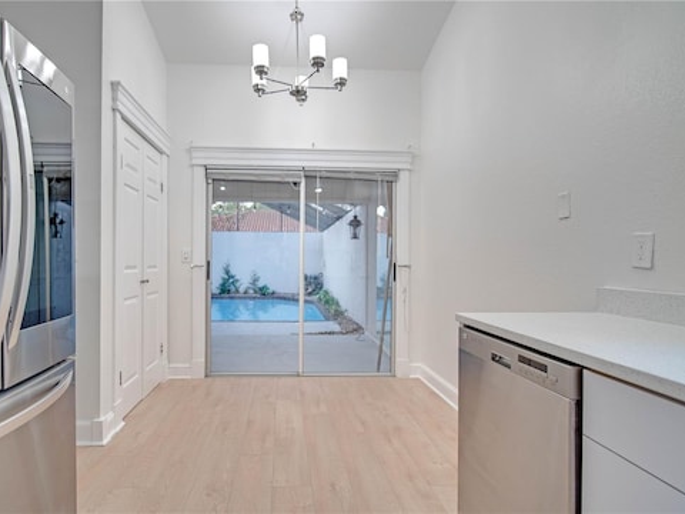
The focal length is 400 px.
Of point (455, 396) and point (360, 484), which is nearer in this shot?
point (360, 484)

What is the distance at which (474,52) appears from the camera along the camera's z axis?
9.84ft

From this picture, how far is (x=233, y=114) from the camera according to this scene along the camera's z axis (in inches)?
149

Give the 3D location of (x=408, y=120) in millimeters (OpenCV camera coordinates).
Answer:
(640, -1359, 4047)

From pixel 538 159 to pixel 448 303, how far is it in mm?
1438

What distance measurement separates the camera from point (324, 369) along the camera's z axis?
395 centimetres

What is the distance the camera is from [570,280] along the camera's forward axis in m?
1.95

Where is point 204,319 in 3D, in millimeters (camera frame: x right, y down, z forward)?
(-1350, 603, 3759)

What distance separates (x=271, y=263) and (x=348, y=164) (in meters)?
1.23

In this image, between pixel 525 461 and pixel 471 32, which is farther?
pixel 471 32

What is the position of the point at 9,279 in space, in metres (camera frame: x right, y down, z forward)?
(-0.73, 0.05, 0.81)

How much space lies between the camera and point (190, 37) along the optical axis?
11.3 feet

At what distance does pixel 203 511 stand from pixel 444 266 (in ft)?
8.17

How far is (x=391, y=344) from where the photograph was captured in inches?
159

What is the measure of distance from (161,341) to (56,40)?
2431mm

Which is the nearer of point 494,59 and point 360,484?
point 360,484

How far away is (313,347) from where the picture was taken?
399cm

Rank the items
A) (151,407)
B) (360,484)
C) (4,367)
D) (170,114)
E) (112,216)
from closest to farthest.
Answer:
(4,367) → (360,484) → (112,216) → (151,407) → (170,114)

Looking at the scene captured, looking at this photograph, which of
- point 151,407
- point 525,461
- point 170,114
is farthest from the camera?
point 170,114

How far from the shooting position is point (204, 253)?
3.75m

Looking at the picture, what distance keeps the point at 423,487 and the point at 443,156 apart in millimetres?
2548

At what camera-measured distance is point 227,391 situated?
3326 millimetres

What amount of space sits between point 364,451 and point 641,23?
2364 millimetres
